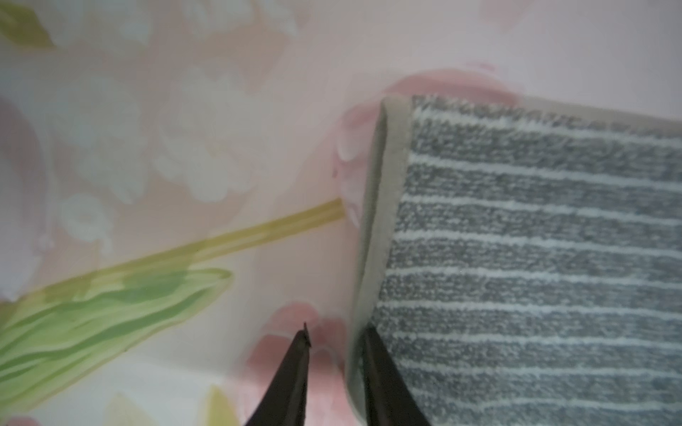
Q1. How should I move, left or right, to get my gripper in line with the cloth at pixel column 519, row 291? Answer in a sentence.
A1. The lateral correction needed for the cloth at pixel column 519, row 291 is to the right.

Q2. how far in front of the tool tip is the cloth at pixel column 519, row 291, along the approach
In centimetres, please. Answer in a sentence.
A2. Projected onto the approach axis, the distance from the fingertips to the cloth at pixel column 519, row 291 comes to 0.5 centimetres.

